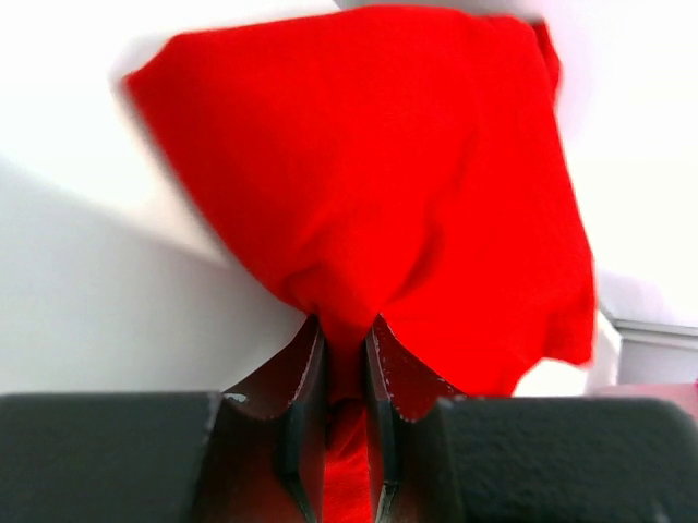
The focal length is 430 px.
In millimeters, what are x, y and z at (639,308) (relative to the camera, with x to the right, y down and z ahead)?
(402, 57, 592)

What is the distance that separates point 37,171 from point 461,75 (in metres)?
0.144

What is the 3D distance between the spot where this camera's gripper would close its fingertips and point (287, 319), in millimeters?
22

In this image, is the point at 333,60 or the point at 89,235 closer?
the point at 89,235

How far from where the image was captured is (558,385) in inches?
15.41

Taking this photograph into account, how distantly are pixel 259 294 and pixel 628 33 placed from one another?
7.72 inches

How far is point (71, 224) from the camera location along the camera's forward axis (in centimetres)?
10.3

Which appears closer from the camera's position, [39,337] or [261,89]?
[39,337]

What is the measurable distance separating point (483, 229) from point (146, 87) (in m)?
0.130

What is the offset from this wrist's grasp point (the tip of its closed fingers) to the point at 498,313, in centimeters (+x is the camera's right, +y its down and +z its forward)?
(6.6, 0.3, 3.8)

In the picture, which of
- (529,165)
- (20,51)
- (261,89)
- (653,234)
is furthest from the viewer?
(653,234)

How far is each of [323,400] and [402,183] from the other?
8.2 centimetres

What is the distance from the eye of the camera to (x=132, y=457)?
0.031 meters

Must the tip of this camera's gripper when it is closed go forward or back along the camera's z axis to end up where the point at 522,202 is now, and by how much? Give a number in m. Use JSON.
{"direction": "forward", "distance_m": 0.038}

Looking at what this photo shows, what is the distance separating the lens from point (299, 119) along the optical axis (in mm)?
127

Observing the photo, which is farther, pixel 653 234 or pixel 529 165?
pixel 653 234

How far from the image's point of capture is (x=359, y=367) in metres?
0.122

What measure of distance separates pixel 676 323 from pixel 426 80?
26.10 inches

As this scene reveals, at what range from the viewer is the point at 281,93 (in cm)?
12.5

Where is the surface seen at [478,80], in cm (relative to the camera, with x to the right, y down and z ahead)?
(5.1, -7.6, 17.3)

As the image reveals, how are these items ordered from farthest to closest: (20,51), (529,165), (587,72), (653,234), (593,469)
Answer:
(653,234), (587,72), (529,165), (20,51), (593,469)

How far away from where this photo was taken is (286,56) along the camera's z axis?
12.8 centimetres

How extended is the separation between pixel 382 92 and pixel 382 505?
12.3cm

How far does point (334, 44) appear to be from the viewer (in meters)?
0.137

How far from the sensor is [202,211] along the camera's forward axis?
127mm

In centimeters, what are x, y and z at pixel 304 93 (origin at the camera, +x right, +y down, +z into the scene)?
(-1.4, -5.3, 12.9)

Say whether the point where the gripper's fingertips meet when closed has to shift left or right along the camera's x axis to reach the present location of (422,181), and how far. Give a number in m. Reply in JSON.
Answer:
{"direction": "right", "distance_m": 0.027}
